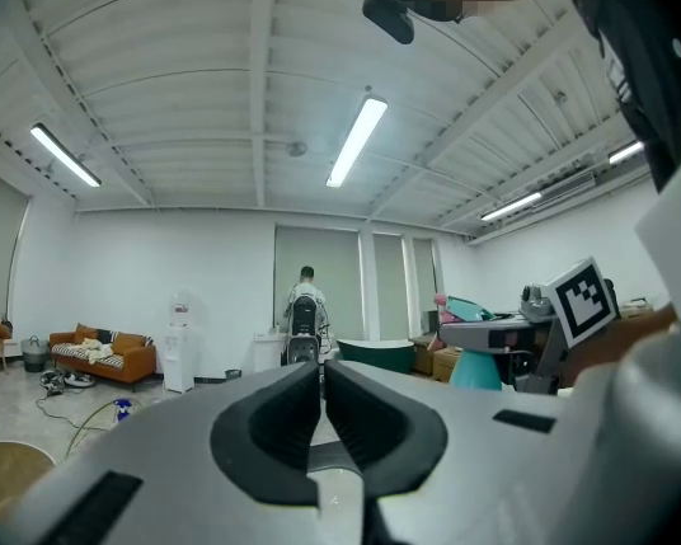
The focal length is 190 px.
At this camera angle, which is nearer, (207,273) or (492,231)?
(207,273)

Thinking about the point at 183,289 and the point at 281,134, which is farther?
the point at 183,289

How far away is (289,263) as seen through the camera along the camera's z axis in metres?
3.064

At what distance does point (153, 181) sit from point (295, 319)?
9.474 feet

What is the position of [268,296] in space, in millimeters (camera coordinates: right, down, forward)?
(-1103, 385, 2815)

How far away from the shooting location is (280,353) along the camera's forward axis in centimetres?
221.1

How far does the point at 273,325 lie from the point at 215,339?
0.904 m

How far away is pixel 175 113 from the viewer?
1.053 meters

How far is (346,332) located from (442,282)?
2361mm

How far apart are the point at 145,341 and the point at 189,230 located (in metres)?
1.854

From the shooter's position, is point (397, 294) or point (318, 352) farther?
point (397, 294)

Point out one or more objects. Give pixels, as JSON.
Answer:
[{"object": "bottle", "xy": [474, 367]}]

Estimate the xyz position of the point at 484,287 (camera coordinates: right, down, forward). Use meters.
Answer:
(3.586, 0.410, 4.271)

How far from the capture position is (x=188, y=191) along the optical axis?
229.3 centimetres

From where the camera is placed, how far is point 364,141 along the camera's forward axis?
1492 millimetres

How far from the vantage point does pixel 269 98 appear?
1.215 m

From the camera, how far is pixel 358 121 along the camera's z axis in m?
1.267

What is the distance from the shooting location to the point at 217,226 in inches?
104.30
